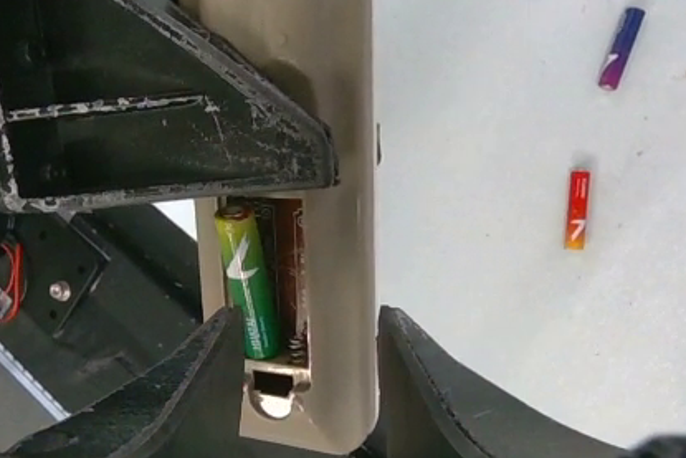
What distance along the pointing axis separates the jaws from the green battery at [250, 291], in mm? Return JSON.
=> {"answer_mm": 14}
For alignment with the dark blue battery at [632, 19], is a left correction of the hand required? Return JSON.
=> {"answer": false}
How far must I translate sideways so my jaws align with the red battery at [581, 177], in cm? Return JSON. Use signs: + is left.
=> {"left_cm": -14.6}
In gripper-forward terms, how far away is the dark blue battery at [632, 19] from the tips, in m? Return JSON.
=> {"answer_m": 0.227}
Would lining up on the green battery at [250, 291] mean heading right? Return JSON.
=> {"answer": false}
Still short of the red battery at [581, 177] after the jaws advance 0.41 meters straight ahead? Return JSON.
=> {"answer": false}
